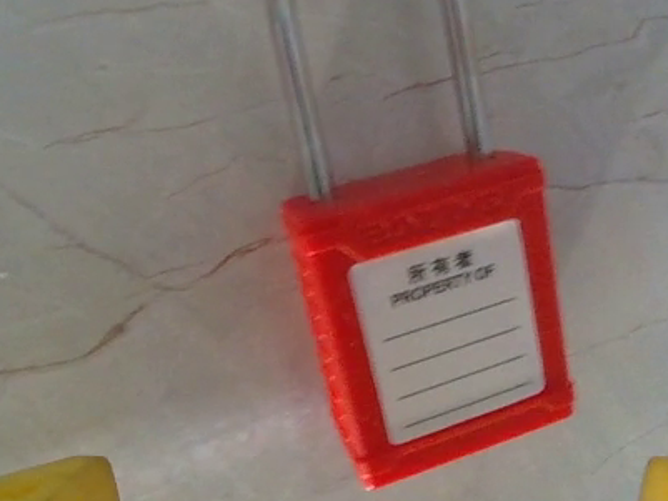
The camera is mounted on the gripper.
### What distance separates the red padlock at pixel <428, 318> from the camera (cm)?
9.8 centimeters

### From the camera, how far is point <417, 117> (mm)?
111 millimeters

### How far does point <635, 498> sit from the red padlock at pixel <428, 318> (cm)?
8.1 centimeters

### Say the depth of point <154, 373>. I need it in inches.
4.4 inches

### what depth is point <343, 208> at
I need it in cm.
9.2 centimeters

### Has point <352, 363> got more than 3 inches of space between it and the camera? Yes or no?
Yes

